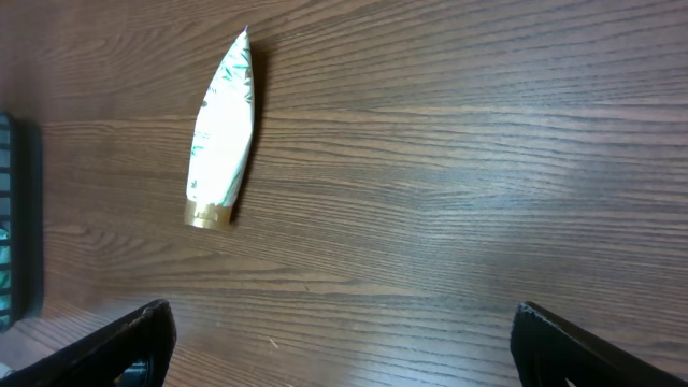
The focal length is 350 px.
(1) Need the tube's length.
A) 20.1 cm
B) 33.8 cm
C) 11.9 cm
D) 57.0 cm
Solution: A
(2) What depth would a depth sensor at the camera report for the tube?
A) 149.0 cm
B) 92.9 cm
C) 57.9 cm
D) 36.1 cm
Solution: D
